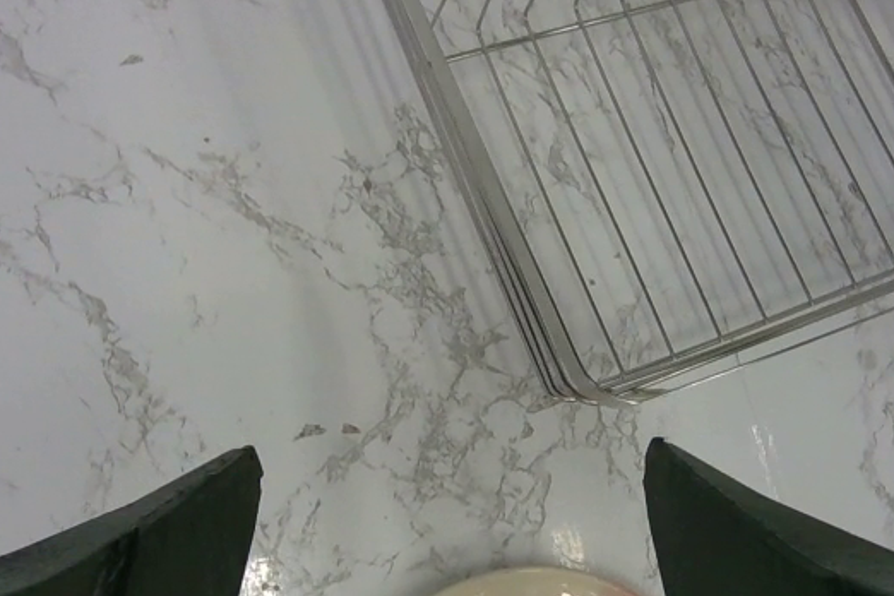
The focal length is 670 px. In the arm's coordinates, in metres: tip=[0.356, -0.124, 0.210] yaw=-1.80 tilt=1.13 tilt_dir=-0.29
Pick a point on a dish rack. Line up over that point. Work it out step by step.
Dish rack: at (715, 163)
Spot straight below the gripper: (406, 511)
Offset right in the picture ≈ 0.183 m
Offset up in the picture ≈ 0.205 m
Picture right, in the arm's axes = (cos(yaw), sin(yaw)) = (cos(-1.80), sin(-1.80)) = (-0.227, -0.974)
Picture up, in the arm's axes = (-sin(yaw), cos(yaw)) = (0.974, -0.227)
Move = offset right × picture right + offset up × picture up = 0.183 × (-0.227, -0.974) + 0.205 × (0.974, -0.227) = (0.158, -0.225) m
Goal = tip + move = (0.356, -0.124) + (0.158, -0.225) = (0.514, -0.349) m
Distance to move = √(0.158² + (-0.225)²) = 0.275 m
Lined up to begin with (within 0.02 m)? 0.275 ≥ 0.02, so no
